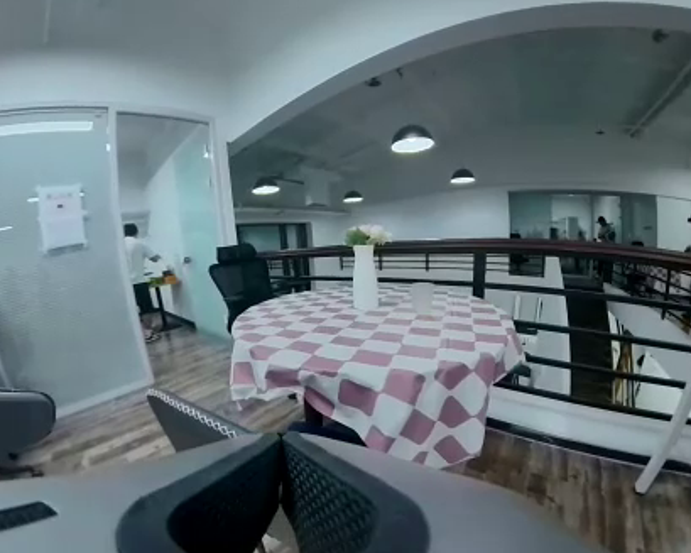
1. From this vantage point, how far off is the chair seen at (193,418)? Answer in a sentence.
The chair seen at (193,418) sits about 0.23 m away.
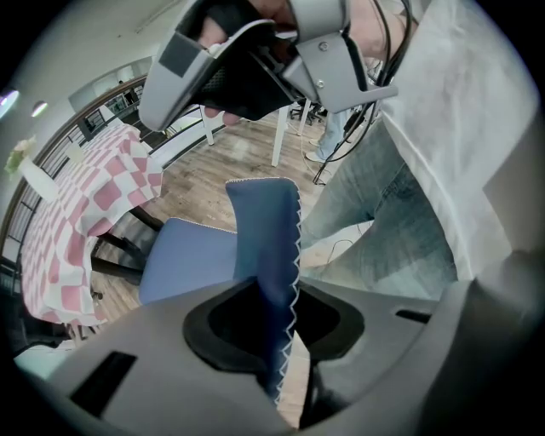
2. From this vantage point, how far off is pixel (244,129)? Answer in a sentence.
Pixel (244,129) sits about 1.70 m away.
